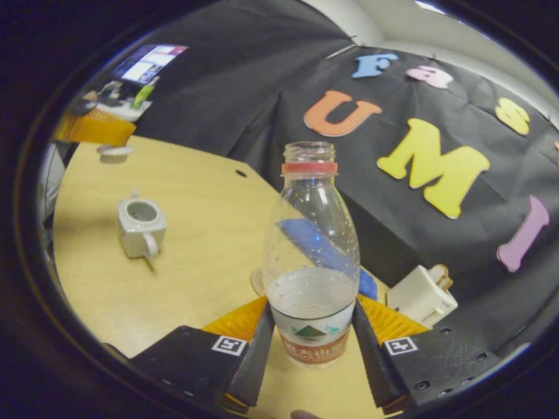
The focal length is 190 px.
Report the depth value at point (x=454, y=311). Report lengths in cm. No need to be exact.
35 cm
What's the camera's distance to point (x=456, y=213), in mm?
431 mm
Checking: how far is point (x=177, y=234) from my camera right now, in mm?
276 mm
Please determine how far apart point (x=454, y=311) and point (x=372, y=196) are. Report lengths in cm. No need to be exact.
59 cm
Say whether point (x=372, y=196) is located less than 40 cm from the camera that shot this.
no
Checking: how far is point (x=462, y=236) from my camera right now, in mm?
402 mm
